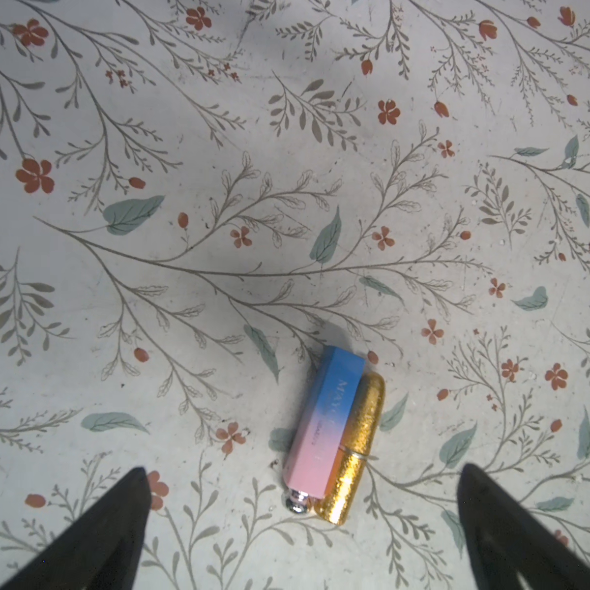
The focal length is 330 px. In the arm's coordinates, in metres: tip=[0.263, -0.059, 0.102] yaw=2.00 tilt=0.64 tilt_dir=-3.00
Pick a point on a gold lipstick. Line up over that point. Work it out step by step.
Gold lipstick: pixel (332, 509)
Where the gripper would land: (267, 416)
Offset right in the image ≈ 0.033 m
Offset up in the image ≈ -0.041 m
Image right, in the arm's axes = (cos(yaw), sin(yaw)) = (cos(2.00), sin(2.00)) = (-0.416, 0.909)
Image up, in the arm's axes = (-sin(yaw), cos(yaw)) = (-0.909, -0.416)
Move = offset right × image right + offset up × image up = 0.033 × (-0.416, 0.909) + (-0.041) × (-0.909, -0.416) = (0.024, 0.047) m
Goal = tip + move = (0.263, -0.059) + (0.024, 0.047) = (0.287, -0.012) m
Length of the move = √(0.024² + 0.047²) = 0.053 m
Already lined up (within 0.02 m)? 0.053 ≥ 0.02, so no
